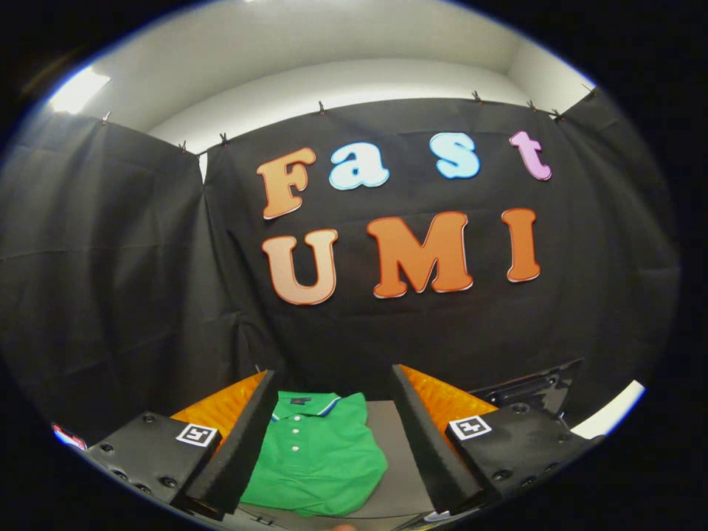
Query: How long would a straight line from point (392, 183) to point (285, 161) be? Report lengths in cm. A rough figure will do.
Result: About 52 cm.
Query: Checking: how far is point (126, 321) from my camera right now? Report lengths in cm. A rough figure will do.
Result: About 55 cm.
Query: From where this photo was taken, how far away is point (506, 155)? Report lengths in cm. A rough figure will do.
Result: About 83 cm.
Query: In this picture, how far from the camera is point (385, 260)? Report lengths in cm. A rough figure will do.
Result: About 92 cm.
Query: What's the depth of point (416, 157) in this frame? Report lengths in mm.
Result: About 905 mm.
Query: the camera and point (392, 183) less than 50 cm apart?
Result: No.
